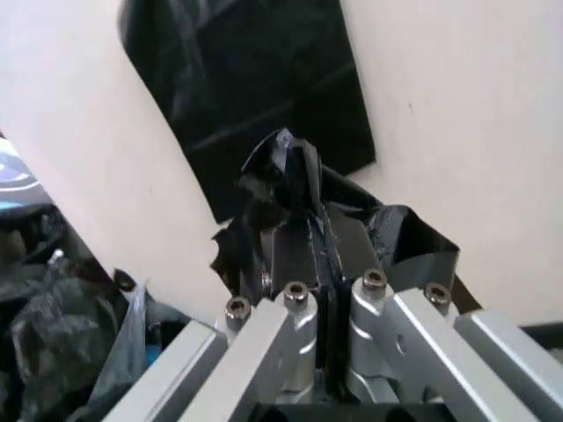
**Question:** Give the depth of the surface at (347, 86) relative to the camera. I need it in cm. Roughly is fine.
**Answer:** 38 centimeters

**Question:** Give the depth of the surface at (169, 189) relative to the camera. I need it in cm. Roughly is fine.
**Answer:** 58 centimeters

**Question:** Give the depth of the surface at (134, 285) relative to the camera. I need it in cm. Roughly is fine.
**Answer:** 76 centimeters

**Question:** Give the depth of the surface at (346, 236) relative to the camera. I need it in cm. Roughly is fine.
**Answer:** 12 centimeters

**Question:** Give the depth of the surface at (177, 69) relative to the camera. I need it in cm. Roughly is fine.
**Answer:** 42 centimeters

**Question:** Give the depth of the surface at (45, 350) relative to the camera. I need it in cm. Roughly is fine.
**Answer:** 63 centimeters

